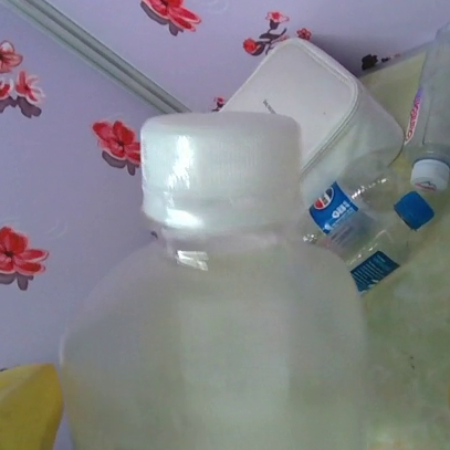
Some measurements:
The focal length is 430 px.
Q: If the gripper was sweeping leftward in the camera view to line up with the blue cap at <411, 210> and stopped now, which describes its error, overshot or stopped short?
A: Overshot
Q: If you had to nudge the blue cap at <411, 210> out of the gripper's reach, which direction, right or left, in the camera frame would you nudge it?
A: Right
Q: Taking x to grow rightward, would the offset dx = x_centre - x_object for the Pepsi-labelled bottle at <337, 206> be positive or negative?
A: Negative
